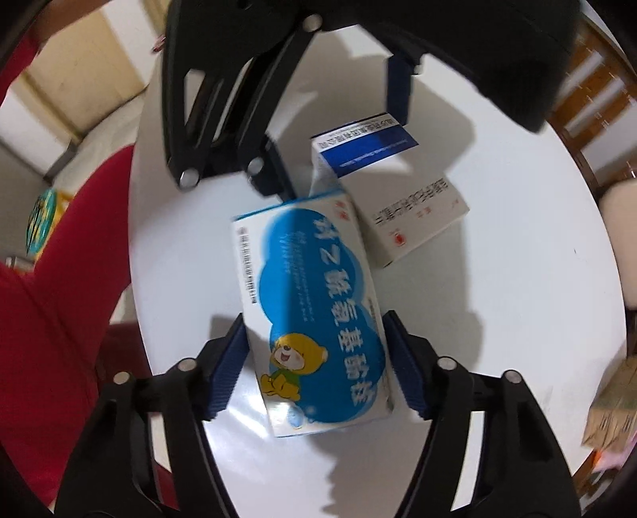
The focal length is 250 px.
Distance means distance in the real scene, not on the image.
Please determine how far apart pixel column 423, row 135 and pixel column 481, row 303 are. 13.2 cm
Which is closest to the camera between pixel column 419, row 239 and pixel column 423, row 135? pixel column 419, row 239
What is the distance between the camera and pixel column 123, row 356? 36.7 cm
